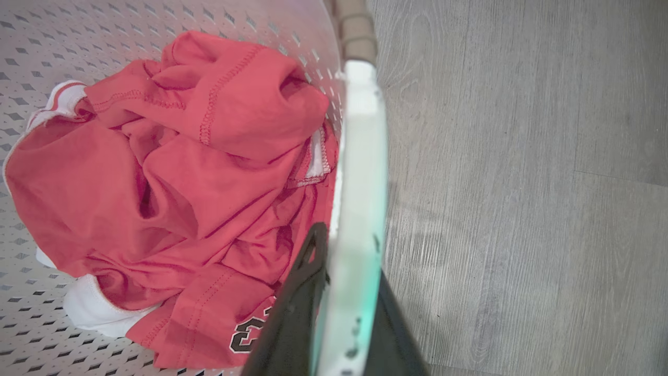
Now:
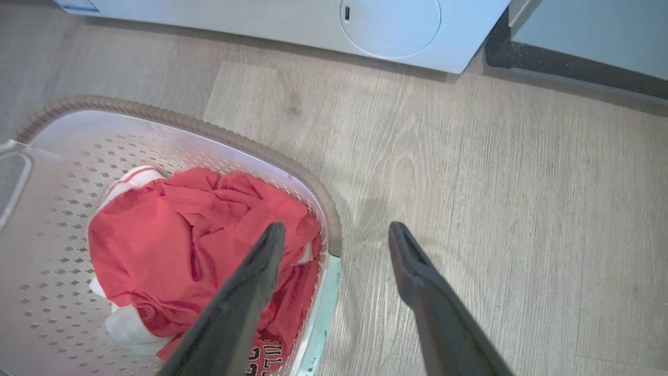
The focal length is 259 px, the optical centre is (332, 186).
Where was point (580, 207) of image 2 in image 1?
[577, 50]
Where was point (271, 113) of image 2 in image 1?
out of view
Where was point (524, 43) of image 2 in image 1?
out of view
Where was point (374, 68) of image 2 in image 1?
out of view
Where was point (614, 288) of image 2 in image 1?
[609, 115]
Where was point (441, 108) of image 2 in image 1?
out of view
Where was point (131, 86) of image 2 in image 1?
out of view
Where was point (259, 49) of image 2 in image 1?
out of view
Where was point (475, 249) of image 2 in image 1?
[485, 87]
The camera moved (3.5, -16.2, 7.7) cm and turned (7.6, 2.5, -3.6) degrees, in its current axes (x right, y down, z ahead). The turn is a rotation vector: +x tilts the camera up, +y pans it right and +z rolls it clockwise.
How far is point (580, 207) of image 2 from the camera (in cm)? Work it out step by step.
Same point in image 1: (577, 50)
Lens distortion: too large to triangulate
Depth ≈ 33.8 cm
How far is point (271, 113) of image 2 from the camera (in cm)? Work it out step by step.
Same point in image 1: out of view, so can't triangulate
Depth ≈ 36.7 cm
